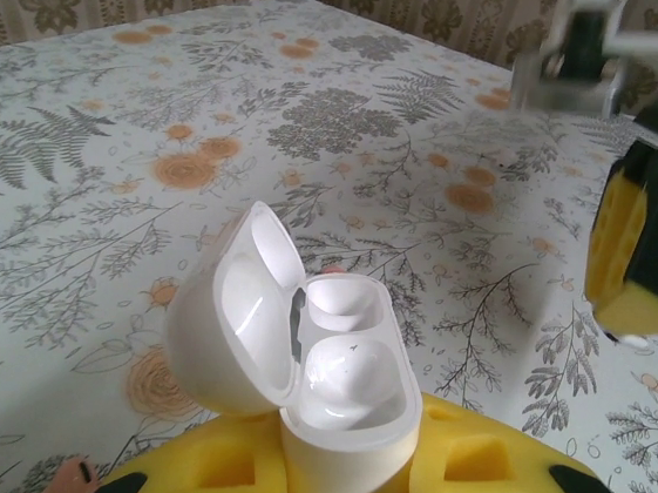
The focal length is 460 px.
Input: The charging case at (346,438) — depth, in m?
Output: About 0.061 meters from the camera.
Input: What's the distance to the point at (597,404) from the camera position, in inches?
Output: 9.3 inches from the camera.
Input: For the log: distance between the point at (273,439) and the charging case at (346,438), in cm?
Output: About 1.4 centimeters.
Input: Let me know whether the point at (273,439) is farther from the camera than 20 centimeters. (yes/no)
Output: No.
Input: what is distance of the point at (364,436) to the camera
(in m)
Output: That's 0.061 meters.
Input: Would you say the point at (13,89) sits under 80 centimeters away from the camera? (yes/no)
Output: Yes.
